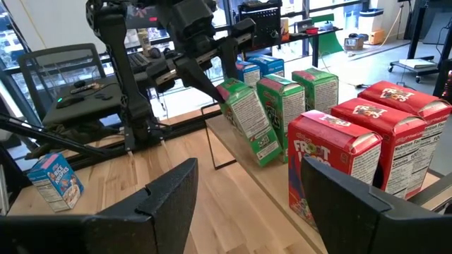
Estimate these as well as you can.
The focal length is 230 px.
Q: To point the jaws dead-on at the red box at pixel [397, 97], how much should they move horizontally and vertically in the tool frame in centimetres?
A: 16.3 cm to the right; 0.2 cm up
Q: What advance is still needed to bring the fingertips level with the green box at pixel [242, 109] in centimetres?
A: about 19.3 cm
Q: how far do the fingers have to go forward to get to the red box at pixel [397, 97]
[centimetres]
A: about 13.7 cm
